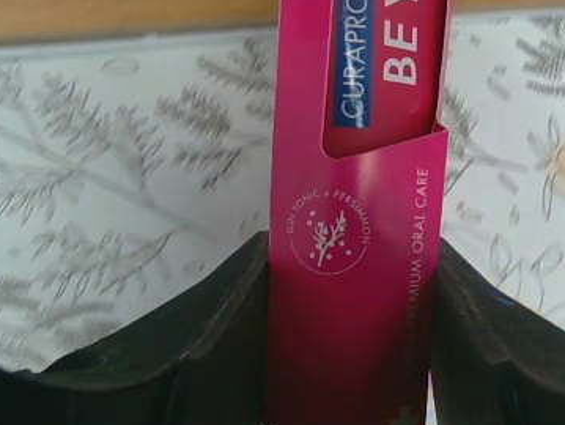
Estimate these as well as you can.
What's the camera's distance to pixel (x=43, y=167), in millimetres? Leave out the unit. 211
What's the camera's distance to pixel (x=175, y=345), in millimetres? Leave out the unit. 85
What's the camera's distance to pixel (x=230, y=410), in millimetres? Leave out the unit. 94
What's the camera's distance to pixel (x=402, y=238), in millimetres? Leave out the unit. 117
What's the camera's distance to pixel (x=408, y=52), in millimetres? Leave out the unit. 119
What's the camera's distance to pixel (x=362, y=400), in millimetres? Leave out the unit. 121
